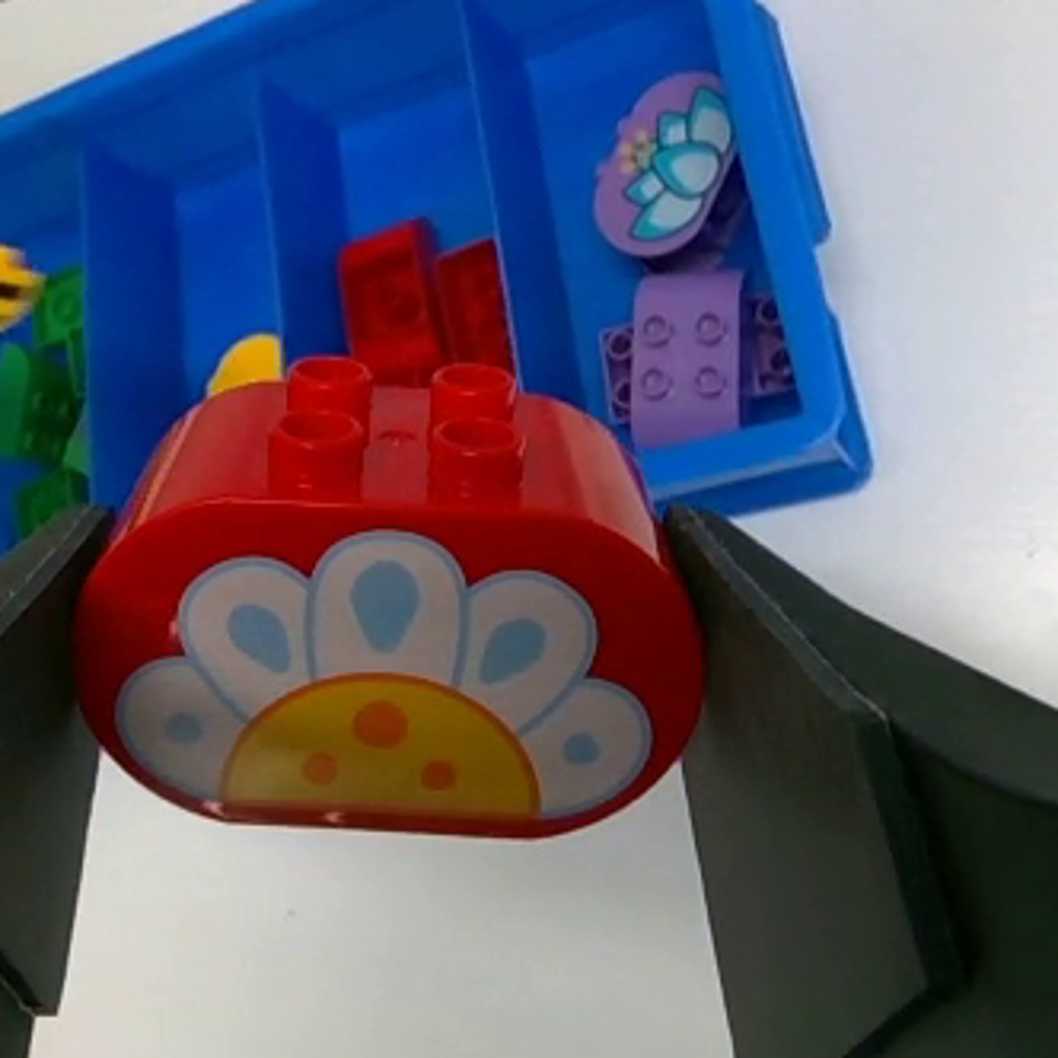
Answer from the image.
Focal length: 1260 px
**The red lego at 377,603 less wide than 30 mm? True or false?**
False.

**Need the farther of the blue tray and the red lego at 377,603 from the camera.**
The blue tray.

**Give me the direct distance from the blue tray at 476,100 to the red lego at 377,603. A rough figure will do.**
312 mm.

